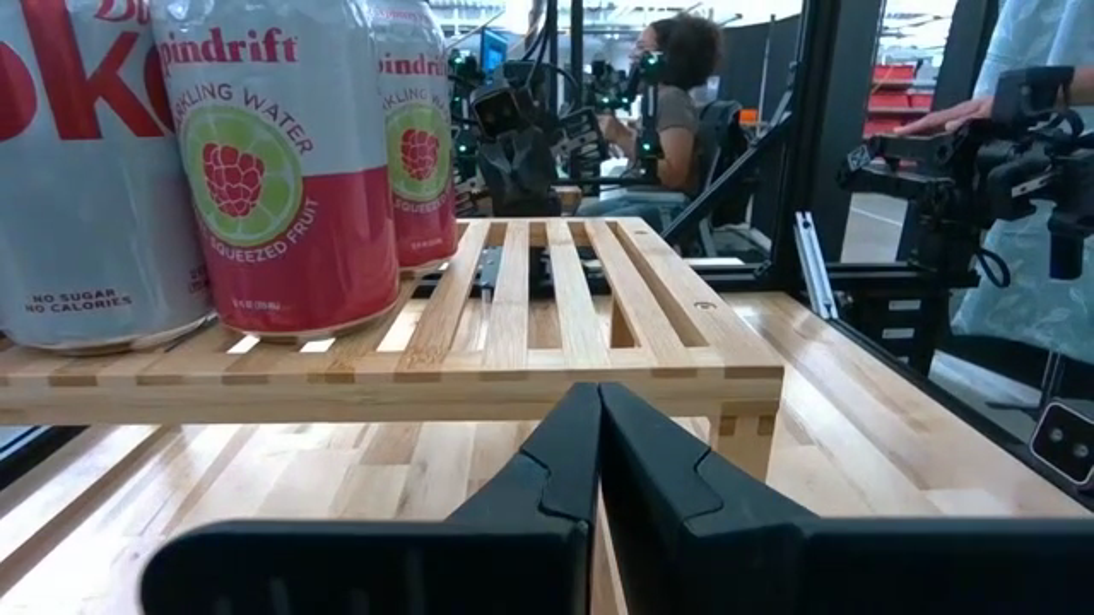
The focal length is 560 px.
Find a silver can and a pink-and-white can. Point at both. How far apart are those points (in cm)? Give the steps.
Silver can: pixel (77, 171), depth ≈ 16.1 cm
Pink-and-white can: pixel (282, 171), depth ≈ 16.8 cm
Gap in the image plane ≈ 5.8 cm
Depth gap = 16.8 - 16.1 = 0.7 cm
Straight-line distance = √(gap in the image plane² + depth gap²) = √(5.8² + 0.7²) = 5.8 cm
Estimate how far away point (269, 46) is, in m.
0.156
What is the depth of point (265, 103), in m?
0.161
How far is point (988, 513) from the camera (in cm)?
35.4
